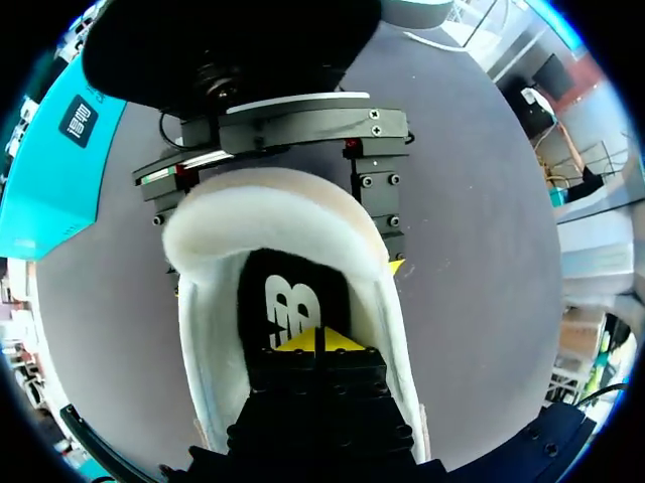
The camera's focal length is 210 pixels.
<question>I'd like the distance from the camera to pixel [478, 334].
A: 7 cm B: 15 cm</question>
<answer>B</answer>
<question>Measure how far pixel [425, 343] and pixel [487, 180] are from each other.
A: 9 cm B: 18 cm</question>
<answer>B</answer>
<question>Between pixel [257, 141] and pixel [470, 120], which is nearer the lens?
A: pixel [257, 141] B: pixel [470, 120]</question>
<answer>A</answer>
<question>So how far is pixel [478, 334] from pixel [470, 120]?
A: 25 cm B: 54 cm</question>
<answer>A</answer>
